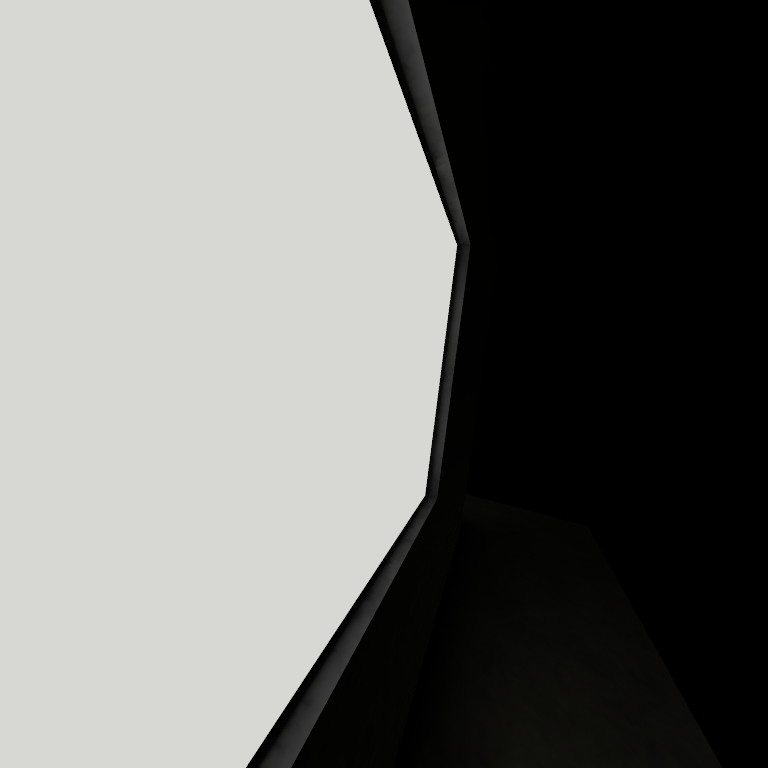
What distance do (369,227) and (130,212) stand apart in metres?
0.315

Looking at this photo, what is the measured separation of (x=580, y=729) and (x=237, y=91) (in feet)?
6.552

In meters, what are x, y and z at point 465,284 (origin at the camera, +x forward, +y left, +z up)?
(1.010, -0.282, 0.344)

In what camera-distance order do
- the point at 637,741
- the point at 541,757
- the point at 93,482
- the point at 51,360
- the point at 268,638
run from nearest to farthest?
1. the point at 51,360
2. the point at 93,482
3. the point at 268,638
4. the point at 541,757
5. the point at 637,741

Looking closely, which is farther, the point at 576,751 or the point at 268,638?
the point at 576,751

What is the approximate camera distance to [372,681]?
1.958ft

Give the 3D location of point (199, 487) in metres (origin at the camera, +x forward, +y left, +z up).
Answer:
(0.230, 0.145, -0.082)

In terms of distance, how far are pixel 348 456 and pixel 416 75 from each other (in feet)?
1.920

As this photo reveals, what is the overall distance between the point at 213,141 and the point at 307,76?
14.9 centimetres

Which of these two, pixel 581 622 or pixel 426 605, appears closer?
pixel 426 605

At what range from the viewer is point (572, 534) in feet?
8.457

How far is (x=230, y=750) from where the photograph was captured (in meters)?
0.303

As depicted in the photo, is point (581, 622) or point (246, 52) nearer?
point (246, 52)

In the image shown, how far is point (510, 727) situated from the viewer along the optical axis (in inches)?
43.66

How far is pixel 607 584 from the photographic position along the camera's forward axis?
1.976 m

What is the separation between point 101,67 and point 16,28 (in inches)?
1.17

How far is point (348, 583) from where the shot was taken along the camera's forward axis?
1.737 feet

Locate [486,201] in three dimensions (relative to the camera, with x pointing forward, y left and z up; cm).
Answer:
(122.4, -42.9, 76.5)

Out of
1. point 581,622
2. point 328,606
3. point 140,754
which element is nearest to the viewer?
point 140,754

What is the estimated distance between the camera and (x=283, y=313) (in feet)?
0.949

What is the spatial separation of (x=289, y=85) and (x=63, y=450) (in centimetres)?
32.9

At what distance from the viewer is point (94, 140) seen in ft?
0.491

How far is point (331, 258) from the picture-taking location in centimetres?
35.1
